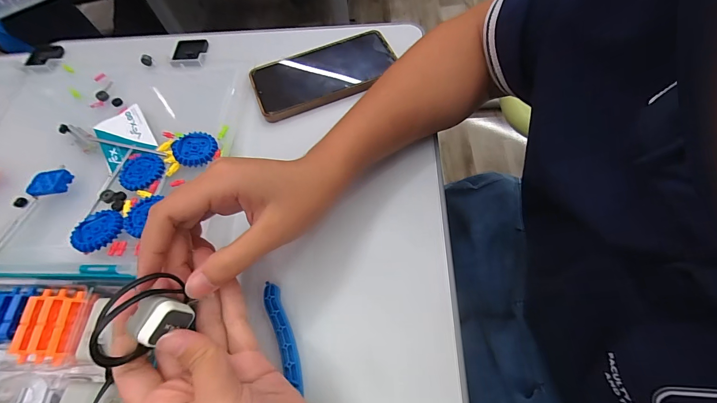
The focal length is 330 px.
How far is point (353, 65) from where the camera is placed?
14.43 inches

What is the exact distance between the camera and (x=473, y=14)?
0.299 metres

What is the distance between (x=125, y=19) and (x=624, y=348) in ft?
4.588

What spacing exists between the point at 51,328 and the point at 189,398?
0.142 m

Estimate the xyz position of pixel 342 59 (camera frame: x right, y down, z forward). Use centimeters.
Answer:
(-1.7, -15.8, 36.8)

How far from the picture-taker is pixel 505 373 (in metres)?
0.345

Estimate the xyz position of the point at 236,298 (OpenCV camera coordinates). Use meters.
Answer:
(-0.079, 0.063, 0.214)

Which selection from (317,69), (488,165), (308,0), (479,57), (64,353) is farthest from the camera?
(308,0)

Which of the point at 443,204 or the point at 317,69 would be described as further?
the point at 317,69

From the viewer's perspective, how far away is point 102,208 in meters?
0.293

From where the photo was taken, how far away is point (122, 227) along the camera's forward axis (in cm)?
27.7

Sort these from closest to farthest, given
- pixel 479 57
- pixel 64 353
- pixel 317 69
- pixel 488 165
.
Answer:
pixel 64 353
pixel 479 57
pixel 317 69
pixel 488 165

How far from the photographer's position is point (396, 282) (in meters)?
0.285

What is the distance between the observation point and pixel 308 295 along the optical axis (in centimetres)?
27.2

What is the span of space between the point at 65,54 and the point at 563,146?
1.806 feet

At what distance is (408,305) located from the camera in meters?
0.278

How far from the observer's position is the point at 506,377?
13.44 inches

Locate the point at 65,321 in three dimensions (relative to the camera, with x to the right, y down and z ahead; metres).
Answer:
(-0.210, 0.086, 0.236)

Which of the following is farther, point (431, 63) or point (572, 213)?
point (431, 63)

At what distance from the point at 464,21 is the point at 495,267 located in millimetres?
268

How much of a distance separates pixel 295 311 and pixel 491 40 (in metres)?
0.280

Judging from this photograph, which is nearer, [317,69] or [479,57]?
[479,57]

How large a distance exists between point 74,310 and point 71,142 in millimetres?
190
